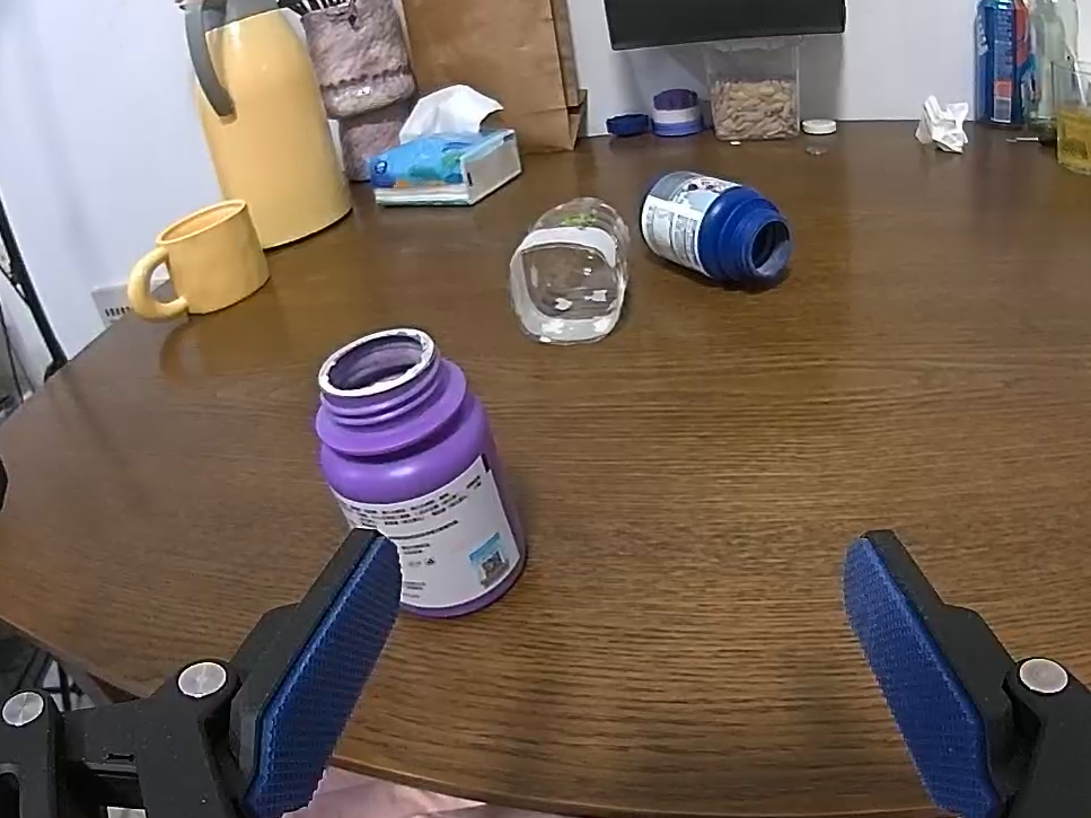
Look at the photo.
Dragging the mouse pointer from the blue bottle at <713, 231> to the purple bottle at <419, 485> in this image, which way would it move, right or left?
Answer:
left
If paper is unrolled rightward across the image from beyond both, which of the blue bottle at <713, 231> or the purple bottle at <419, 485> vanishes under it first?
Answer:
the purple bottle
